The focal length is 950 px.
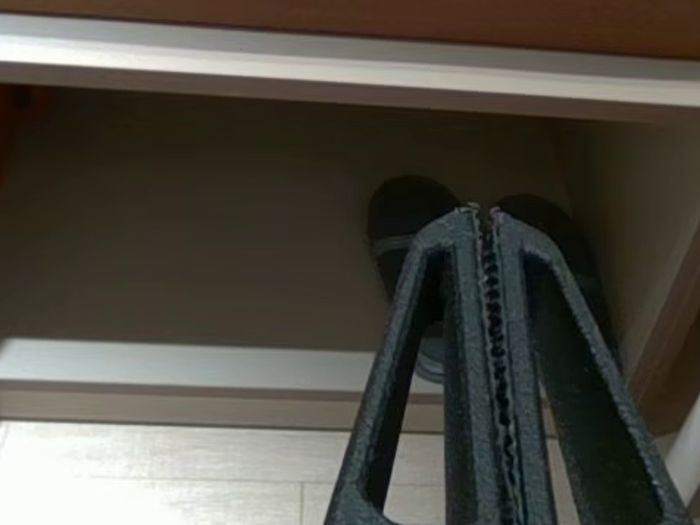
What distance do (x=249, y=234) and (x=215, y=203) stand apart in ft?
0.196

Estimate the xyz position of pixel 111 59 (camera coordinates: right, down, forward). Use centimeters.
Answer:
(-16.4, -13.8, 65.6)

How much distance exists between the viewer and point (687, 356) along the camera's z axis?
1017 millimetres

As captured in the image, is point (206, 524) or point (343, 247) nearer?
point (206, 524)

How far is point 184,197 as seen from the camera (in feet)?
3.509

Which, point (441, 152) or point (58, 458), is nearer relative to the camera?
point (58, 458)

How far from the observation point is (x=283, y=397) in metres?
0.919

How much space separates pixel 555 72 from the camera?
2.233 ft

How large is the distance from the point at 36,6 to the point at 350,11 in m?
0.221

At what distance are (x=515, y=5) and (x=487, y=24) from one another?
0.079 feet

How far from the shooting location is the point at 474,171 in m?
1.117

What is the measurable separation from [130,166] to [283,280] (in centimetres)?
24.1

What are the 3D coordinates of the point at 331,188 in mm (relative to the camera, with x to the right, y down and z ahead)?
(-22, -84, 1090)

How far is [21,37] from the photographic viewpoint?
66.5 centimetres

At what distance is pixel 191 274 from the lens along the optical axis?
1.002 meters

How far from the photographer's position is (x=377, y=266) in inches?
40.09

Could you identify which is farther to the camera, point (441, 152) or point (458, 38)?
point (441, 152)
